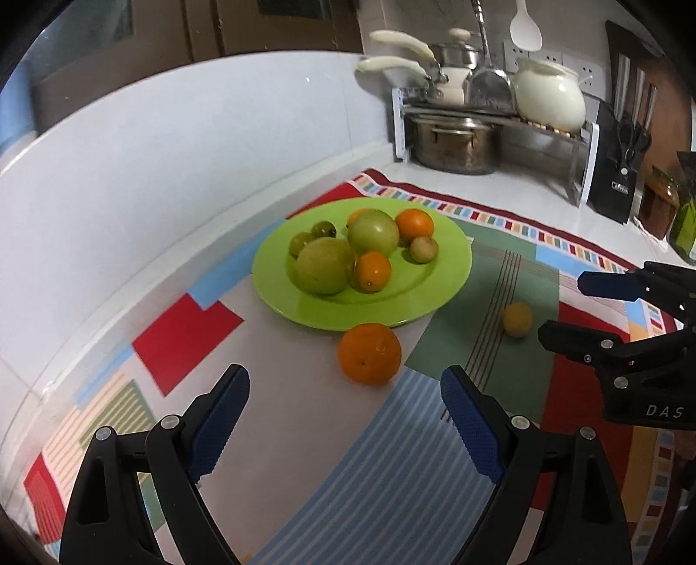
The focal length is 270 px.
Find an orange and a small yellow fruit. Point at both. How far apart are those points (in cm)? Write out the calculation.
Orange: pixel (370, 353), depth: about 15.6 cm
Small yellow fruit: pixel (516, 320), depth: about 16.9 cm
Gap in the image plane: about 11.4 cm
Depth gap = 16.9 - 15.6 = 1.3 cm
Straight-line distance = sqrt(gap in the image plane^2 + depth gap^2) = sqrt(11.4^2 + 1.3^2) = 11.5 cm
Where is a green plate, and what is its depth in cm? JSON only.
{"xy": [453, 270], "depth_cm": 22.4}
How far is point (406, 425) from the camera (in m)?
0.150
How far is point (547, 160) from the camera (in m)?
0.449
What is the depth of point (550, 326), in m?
0.114
